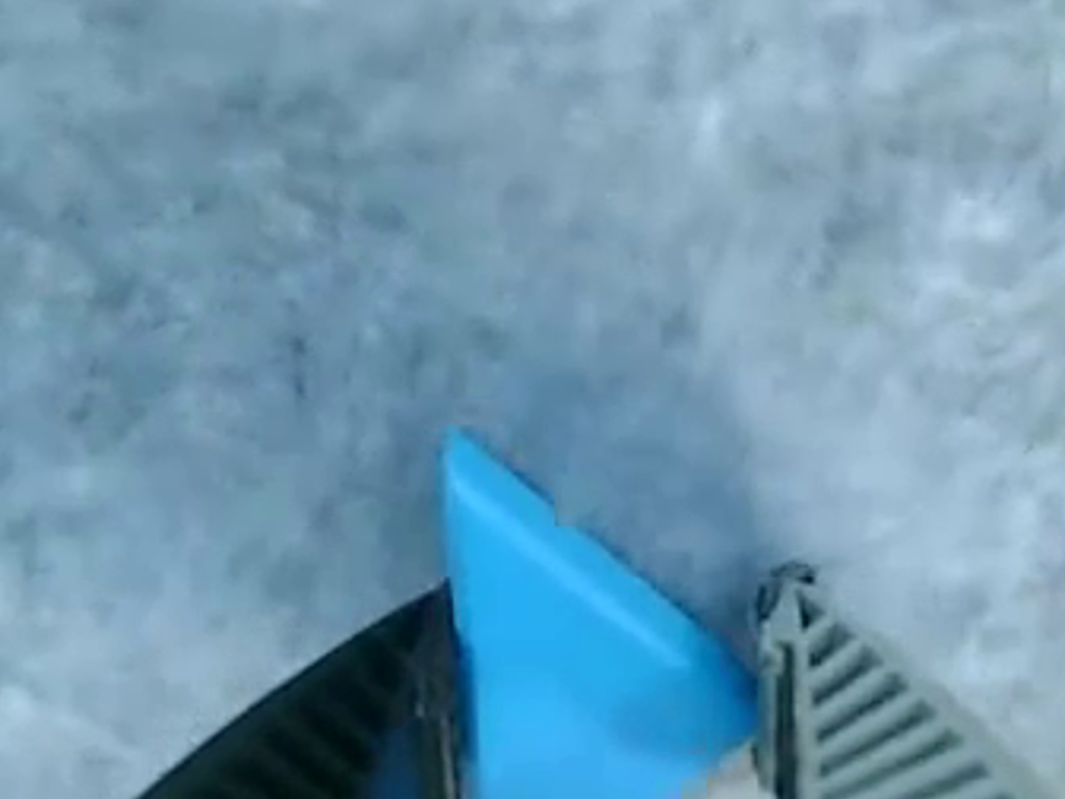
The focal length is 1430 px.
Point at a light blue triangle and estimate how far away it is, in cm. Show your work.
Position in the image: (606, 702)
Endpoints: (464, 688), (736, 666)
Apparent size = √((736 − 464)² + (688 − 666)²) = 273 px
Real size ≈ 2.2 cm
Depth = focal length × real size ÷ apparent size = 1430 × 2.2 ÷ 273 = 11.5 cm
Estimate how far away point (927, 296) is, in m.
0.107
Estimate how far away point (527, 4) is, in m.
0.096
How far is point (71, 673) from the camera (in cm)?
12.6
